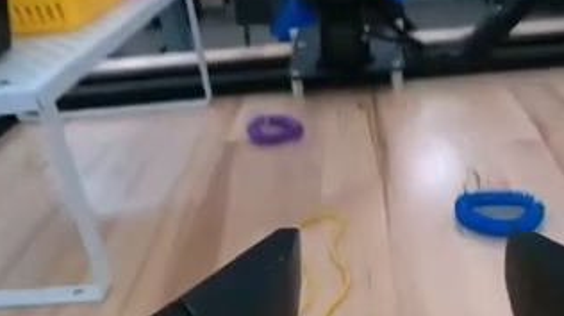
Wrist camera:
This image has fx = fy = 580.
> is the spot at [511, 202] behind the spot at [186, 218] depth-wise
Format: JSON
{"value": false}
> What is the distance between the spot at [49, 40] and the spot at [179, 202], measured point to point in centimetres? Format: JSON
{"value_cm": 14.8}
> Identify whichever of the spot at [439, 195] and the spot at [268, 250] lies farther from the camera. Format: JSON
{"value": "spot at [439, 195]"}
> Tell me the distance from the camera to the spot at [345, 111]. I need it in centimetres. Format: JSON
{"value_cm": 57.1}
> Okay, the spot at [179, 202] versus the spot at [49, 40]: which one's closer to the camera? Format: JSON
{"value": "spot at [49, 40]"}
